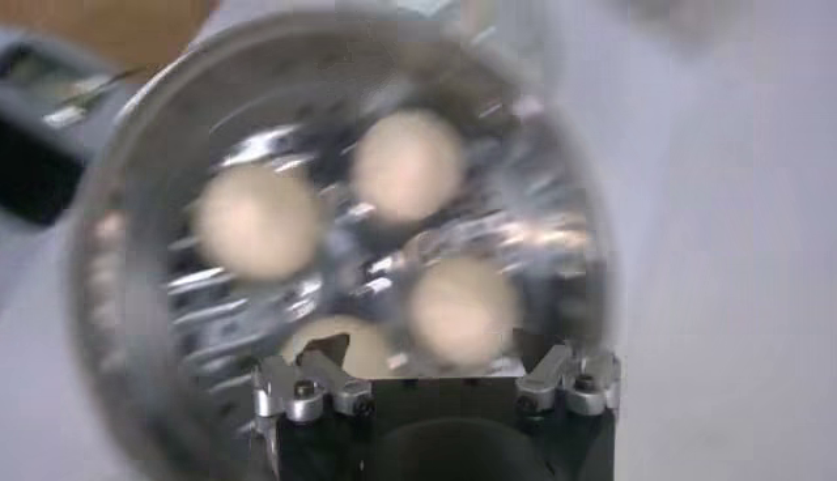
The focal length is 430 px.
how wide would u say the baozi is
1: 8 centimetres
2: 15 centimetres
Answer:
1
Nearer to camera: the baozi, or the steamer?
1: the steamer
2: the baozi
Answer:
1
